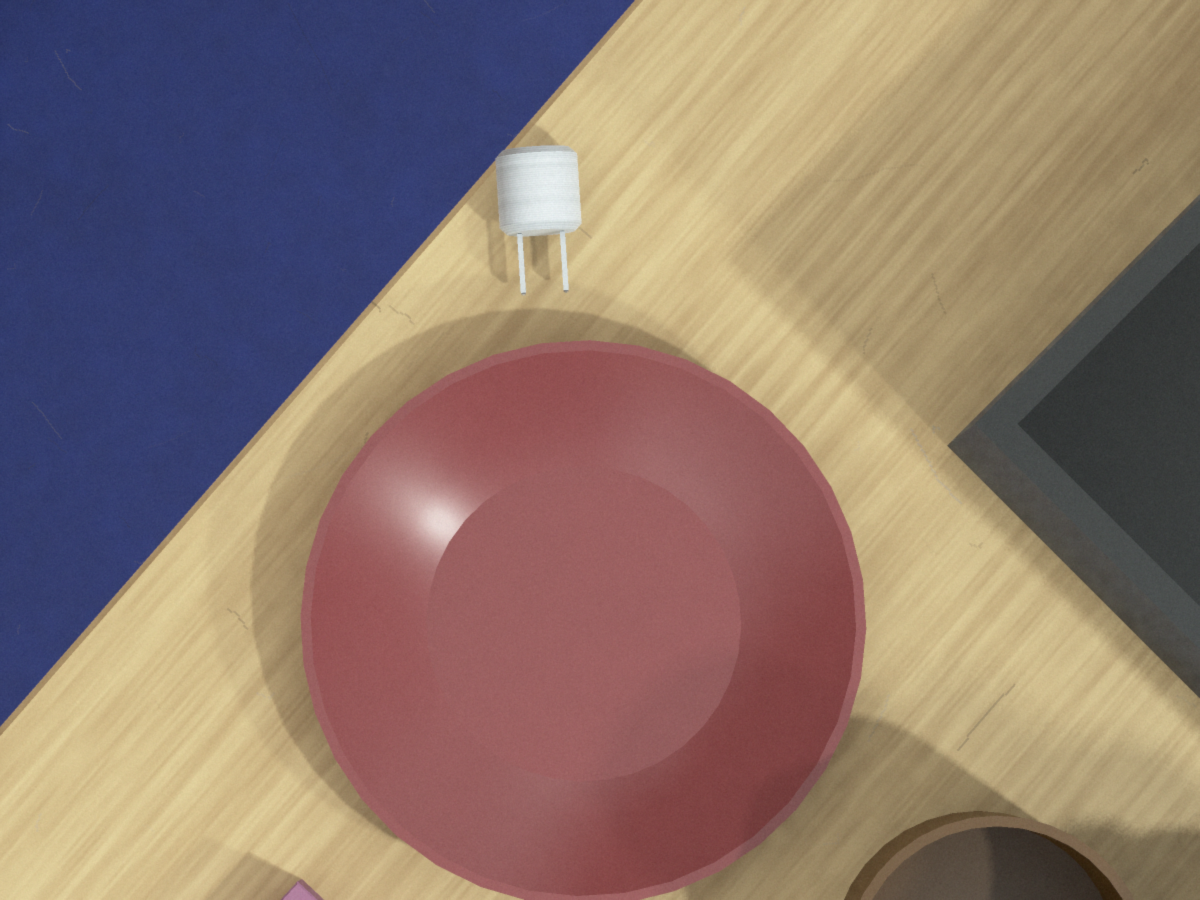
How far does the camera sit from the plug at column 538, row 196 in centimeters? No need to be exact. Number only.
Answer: 159
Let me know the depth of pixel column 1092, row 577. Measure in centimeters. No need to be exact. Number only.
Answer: 157
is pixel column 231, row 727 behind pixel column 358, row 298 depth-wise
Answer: No
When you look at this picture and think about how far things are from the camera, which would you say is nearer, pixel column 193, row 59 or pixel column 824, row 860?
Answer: pixel column 824, row 860
